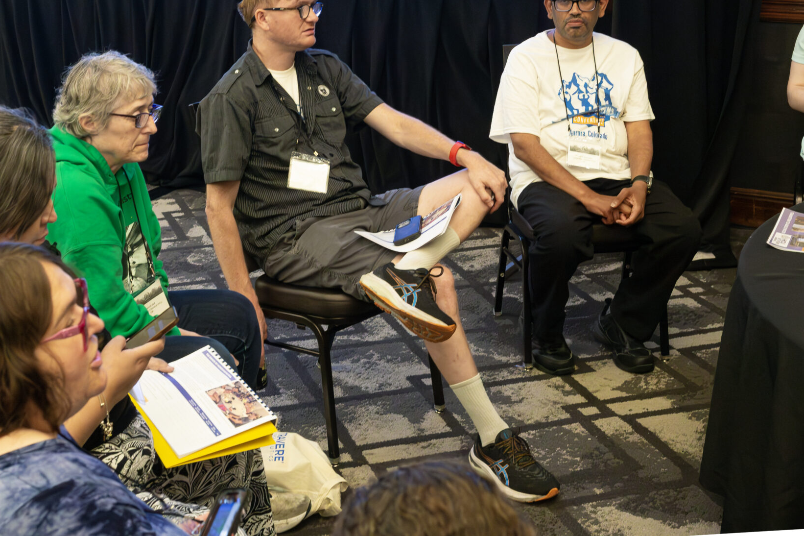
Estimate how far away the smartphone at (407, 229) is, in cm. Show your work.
Opposite edges: (421, 216), (395, 245)
Real size across the view ≈ 10.6 cm
Size in pixels = √((421 - 395)² + (245 - 216)²) = 39 px
Focal length ≈ 840 px
Distance = focal length · real size / size in pixels = 840 · 10.6 / 39 = 228.3 cm
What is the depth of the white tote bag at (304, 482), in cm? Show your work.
Opposite edges: (277, 432), (294, 526)
Real size across the view ≈ 22.9 cm
Size in pixels = √((294 - 277)² + (526 - 432)²) = 96 px
Distance = focal length · real size / size in pixels = 840 · 22.9 / 96 = 200.4 cm
